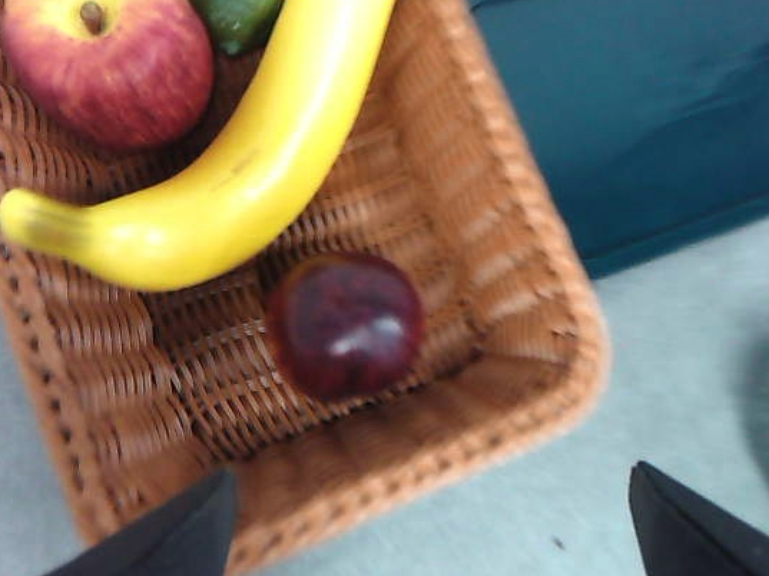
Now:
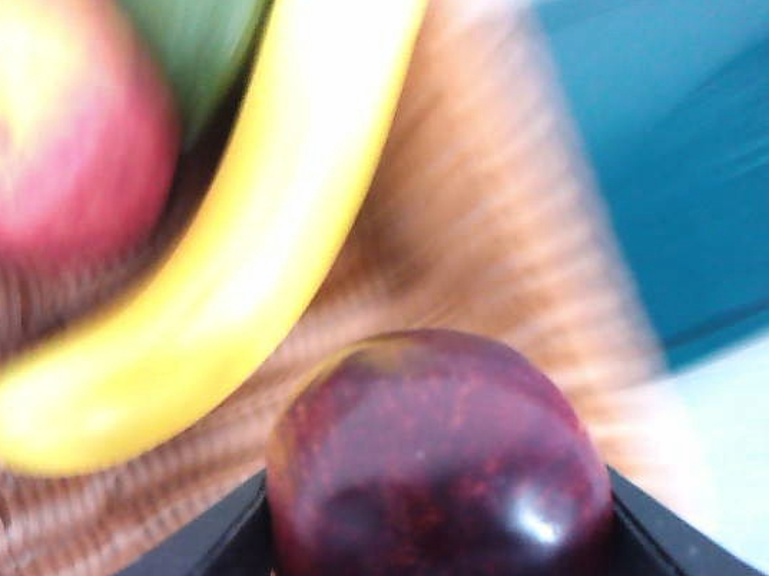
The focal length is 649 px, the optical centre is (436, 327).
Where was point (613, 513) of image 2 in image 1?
on the gripper
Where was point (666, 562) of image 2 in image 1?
on the gripper
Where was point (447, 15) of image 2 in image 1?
out of view
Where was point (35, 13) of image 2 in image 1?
out of view
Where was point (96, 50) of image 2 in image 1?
out of view
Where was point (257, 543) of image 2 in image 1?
on the gripper
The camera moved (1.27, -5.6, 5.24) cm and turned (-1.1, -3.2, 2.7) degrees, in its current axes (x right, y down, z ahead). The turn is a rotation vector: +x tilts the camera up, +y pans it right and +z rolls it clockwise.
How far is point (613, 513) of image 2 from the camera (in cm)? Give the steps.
Match in image 1: it moves with the camera, so can't triangulate
Estimated depth ≈ 10.3 cm
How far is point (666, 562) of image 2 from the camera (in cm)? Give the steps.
Match in image 1: it moves with the camera, so can't triangulate
Estimated depth ≈ 8.7 cm
